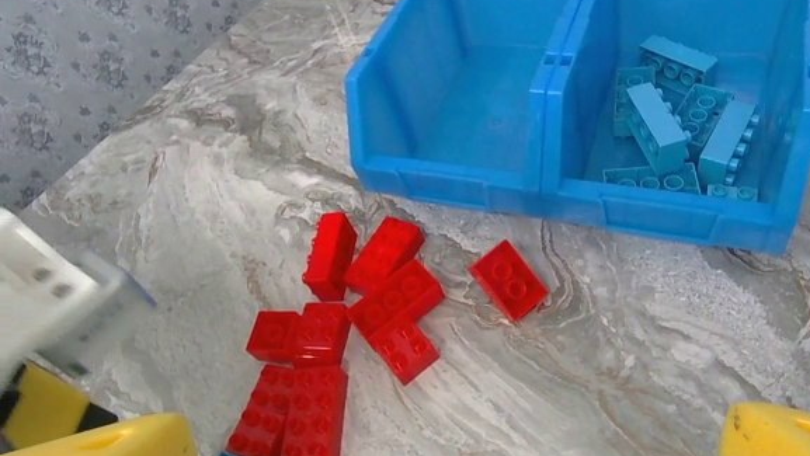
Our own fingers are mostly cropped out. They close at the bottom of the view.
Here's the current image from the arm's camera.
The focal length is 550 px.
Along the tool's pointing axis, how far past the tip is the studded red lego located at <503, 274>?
260 millimeters
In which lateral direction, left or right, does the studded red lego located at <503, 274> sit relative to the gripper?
right
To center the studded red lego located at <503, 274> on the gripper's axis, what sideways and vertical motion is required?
right by 36 millimeters / down by 120 millimeters
